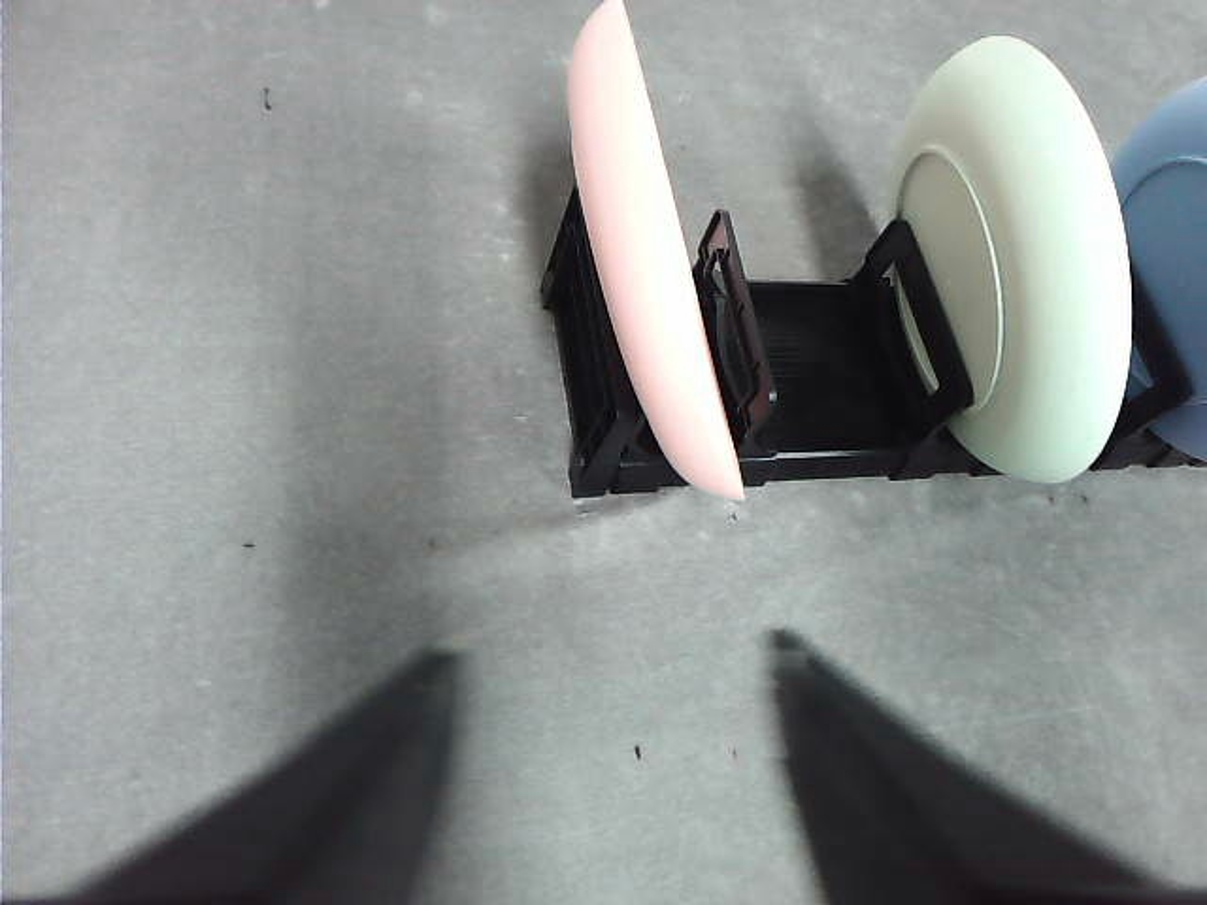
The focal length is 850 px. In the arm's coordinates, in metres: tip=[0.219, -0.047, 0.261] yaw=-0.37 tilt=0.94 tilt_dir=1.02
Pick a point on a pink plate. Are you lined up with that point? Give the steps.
Pink plate: at (642, 247)
Where the gripper would land if lowered straight down: (472, 864)
Offset right in the picture ≈ 0.024 m
Offset up in the picture ≈ 0.156 m
Picture right, in the arm's axes = (cos(yaw), sin(yaw)) = (cos(-0.37), sin(-0.37)) = (0.932, -0.362)
Picture up, in the arm's axes = (-sin(yaw), cos(yaw)) = (0.362, 0.932)
Move = offset right · picture right + offset up · picture up = 0.024 · (0.932, -0.362) + 0.156 · (0.362, 0.932) = (0.079, 0.137) m
Target = tip + move = (0.219, -0.047) + (0.079, 0.137) = (0.298, 0.090) m
Length of the move = √(0.079² + 0.137²) = 0.158 m
Lined up (within 0.02 m)? 0.158 ≥ 0.02, so no
